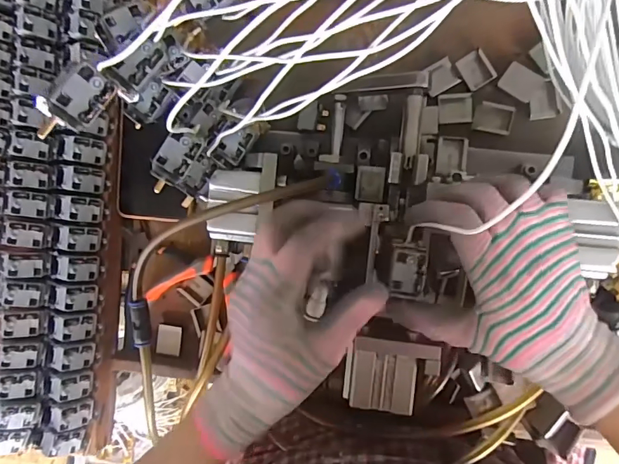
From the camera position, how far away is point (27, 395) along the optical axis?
16.93 inches

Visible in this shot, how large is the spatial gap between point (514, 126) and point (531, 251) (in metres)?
0.18

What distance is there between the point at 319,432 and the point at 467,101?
13.06 inches

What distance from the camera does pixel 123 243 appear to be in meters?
0.46

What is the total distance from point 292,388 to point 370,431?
14.9cm

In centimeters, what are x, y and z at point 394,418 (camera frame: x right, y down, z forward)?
(7.6, 16.7, 40.4)

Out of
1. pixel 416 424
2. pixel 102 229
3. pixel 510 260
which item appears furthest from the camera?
pixel 102 229

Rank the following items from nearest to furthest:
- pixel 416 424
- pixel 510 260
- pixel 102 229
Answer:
pixel 510 260, pixel 416 424, pixel 102 229

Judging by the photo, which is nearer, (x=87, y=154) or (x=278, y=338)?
(x=278, y=338)

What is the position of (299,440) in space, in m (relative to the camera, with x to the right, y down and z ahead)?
(-0.009, 0.189, 0.407)

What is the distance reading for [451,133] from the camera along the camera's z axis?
1.382ft

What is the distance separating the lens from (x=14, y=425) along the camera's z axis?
424mm

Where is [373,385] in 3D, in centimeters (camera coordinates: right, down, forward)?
(5.3, 12.8, 37.6)

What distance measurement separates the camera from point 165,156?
11.84 inches

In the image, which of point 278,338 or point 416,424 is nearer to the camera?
point 278,338

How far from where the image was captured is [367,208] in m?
0.36

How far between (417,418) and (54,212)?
38.9 cm

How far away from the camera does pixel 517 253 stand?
0.27 metres

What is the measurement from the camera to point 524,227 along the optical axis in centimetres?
27.5

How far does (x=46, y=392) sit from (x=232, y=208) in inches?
10.92

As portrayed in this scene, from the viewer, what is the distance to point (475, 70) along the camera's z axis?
1.366 feet

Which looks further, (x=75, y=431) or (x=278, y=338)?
(x=75, y=431)

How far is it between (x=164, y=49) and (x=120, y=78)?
0.176ft
